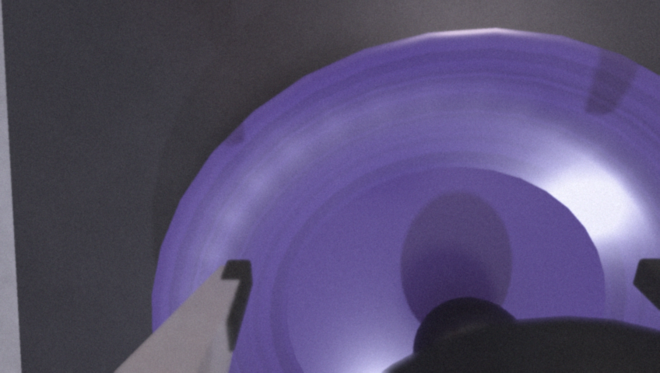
(1) What's the lateral misalignment of the spot at (469, 266) relative to the jaws?
[A] 0.02 metres to the left
[B] 0.02 metres to the right
Solution: B
(2) Approach-axis distance from fingertips to the spot at (504, 226), please.
[A] 0.03 metres
[B] 0.12 metres
[C] 0.07 metres
[D] 0.04 metres
Solution: D
(3) what correction lines the end effector up with the spot at (40, 193)? horizontal and vertical
[A] 0.13 metres to the left, 0.00 metres up
[B] 0.13 metres to the right, 0.00 metres up
Solution: A
(4) pointing line of jaws within 0.02 metres of the spot at (504, 226)
[A] No
[B] Yes
Solution: A
